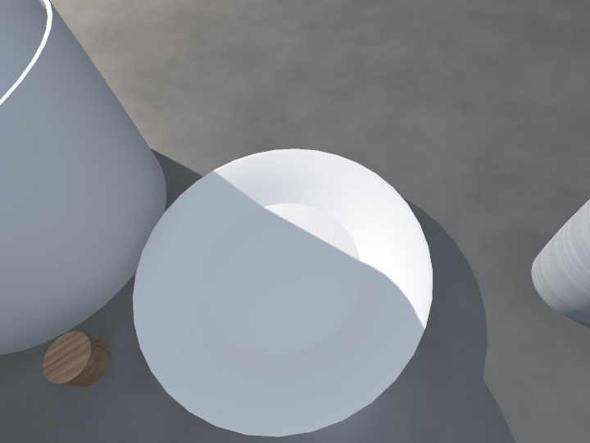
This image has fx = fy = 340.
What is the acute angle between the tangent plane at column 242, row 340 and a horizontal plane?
0°
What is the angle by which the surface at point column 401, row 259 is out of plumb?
67°
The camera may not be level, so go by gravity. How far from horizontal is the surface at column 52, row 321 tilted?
88°
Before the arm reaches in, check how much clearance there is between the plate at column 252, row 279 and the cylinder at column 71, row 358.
1.2 inches
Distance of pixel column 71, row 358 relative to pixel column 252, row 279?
5.0 inches
